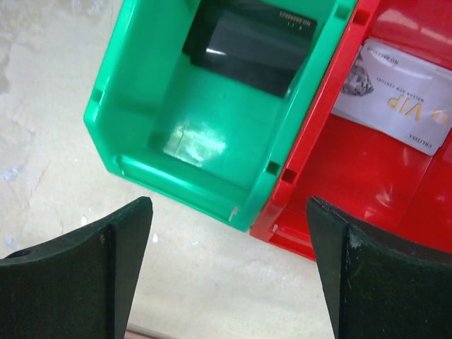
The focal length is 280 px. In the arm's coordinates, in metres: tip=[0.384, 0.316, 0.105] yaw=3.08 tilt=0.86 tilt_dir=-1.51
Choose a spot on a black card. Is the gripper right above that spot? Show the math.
Black card: pixel (251, 42)
Going straight down, the gripper lands at: (242, 188)
Gap right in the picture ~ 0.008 m
Gap up in the picture ~ 0.117 m
Picture right, in the arm's axes = (cos(yaw), sin(yaw)) = (cos(3.08), sin(3.08)) = (-0.998, 0.062)
Picture up, in the arm's axes = (-sin(yaw), cos(yaw)) = (-0.062, -0.998)
Move = gap right * picture right + gap up * picture up = 0.008 * (-0.998, 0.062) + 0.117 * (-0.062, -0.998) = (-0.015, -0.116) m
New position = tip + move = (0.384, 0.316) + (-0.015, -0.116) = (0.369, 0.200) m
Length of the move = sqrt((-0.015)**2 + (-0.116)**2) = 0.117 m
Lined up (within 0.02 m)? 0.117 >= 0.02, so no
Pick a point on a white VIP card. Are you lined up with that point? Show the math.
White VIP card: pixel (396, 93)
Going straight down, the gripper lands at: (242, 188)
Gap right in the picture ~ 0.118 m
Gap up in the picture ~ 0.072 m
Picture right, in the arm's axes = (cos(yaw), sin(yaw)) = (cos(3.08), sin(3.08)) = (-0.998, 0.062)
Picture up, in the arm's axes = (-sin(yaw), cos(yaw)) = (-0.062, -0.998)
Move = gap right * picture right + gap up * picture up = 0.118 * (-0.998, 0.062) + 0.072 * (-0.062, -0.998) = (-0.122, -0.065) m
New position = tip + move = (0.384, 0.316) + (-0.122, -0.065) = (0.262, 0.251) m
Length of the move = sqrt((-0.122)**2 + (-0.065)**2) = 0.138 m
Lined up (within 0.02 m)? 0.138 >= 0.02, so no
